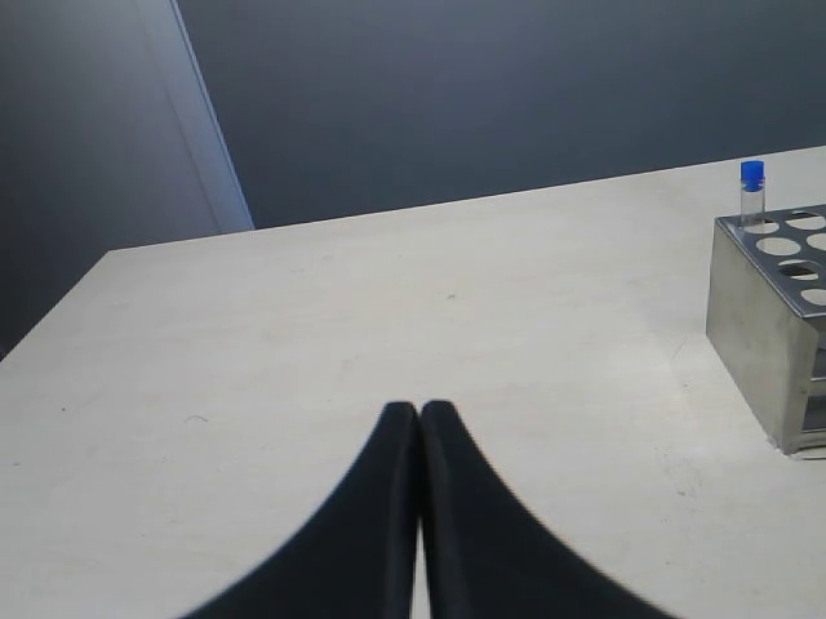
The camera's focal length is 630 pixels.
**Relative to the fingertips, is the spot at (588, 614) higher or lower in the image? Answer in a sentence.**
In the image, the spot at (588, 614) appears lower than the fingertips.

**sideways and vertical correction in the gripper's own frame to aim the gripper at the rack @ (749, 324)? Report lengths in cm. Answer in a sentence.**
It's 19 cm to the right and 8 cm down in the gripper's frame.

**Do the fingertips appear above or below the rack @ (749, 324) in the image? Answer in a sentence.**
In the image, the fingertips are below the rack @ (749, 324).

